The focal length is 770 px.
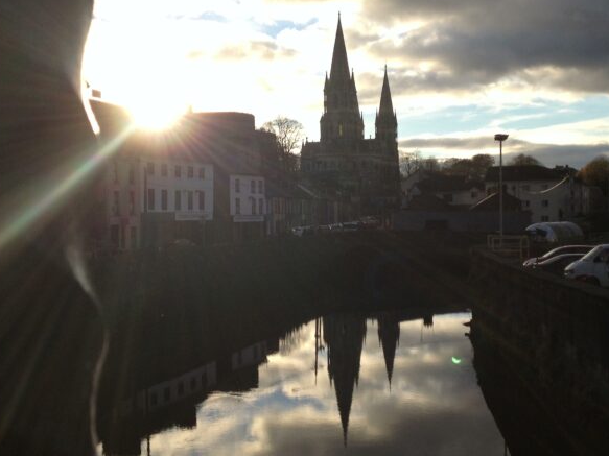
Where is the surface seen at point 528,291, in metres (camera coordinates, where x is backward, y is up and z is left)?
(-25.07, -2.07, -7.28)

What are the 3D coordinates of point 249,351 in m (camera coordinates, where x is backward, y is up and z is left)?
(-32.11, -5.10, 2.29)

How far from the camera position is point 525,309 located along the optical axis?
25212 millimetres

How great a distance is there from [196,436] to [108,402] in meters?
3.58

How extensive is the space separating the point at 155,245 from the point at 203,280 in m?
3.31

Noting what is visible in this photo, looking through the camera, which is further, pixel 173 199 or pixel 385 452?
pixel 173 199

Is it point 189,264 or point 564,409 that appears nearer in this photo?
point 564,409

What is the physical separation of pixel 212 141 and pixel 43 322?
6895cm

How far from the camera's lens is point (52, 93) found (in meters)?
0.88

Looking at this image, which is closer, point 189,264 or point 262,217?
point 189,264

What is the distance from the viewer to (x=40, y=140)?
2.85 ft

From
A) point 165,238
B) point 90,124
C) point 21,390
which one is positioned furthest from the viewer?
point 165,238

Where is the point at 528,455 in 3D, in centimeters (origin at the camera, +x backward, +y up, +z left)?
(-1766, -522, -512)

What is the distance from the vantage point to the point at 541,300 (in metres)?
22.7

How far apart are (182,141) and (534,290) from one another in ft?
130

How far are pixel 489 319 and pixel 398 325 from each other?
799 cm

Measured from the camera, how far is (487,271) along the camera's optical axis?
3625 centimetres

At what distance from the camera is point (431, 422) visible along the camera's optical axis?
2085 centimetres

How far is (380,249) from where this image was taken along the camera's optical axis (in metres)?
71.9

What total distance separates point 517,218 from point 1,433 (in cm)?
7801

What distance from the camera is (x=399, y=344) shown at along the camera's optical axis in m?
34.0

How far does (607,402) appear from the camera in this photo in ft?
49.5

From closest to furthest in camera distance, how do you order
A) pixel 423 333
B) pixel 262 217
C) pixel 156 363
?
pixel 156 363 < pixel 423 333 < pixel 262 217
